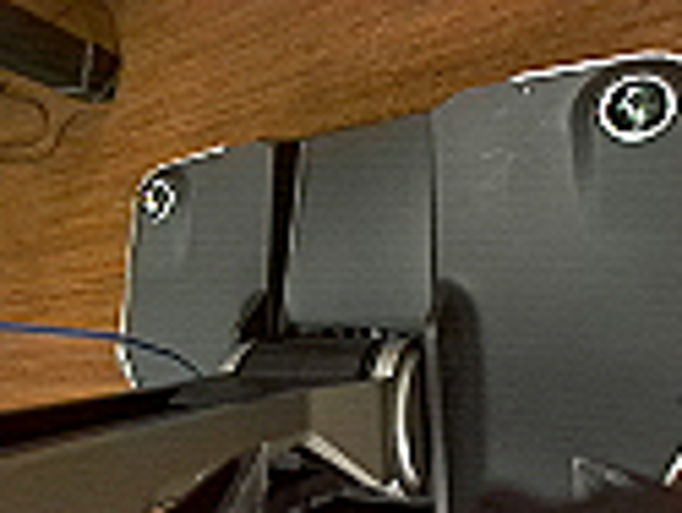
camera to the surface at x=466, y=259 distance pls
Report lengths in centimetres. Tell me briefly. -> In camera coordinates, the surface at x=466, y=259 has a depth of 43.7 centimetres.
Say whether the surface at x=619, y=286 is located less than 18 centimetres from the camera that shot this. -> No.
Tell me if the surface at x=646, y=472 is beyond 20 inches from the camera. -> No.
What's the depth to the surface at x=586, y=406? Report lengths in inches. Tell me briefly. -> The range from the camera to the surface at x=586, y=406 is 14.9 inches.
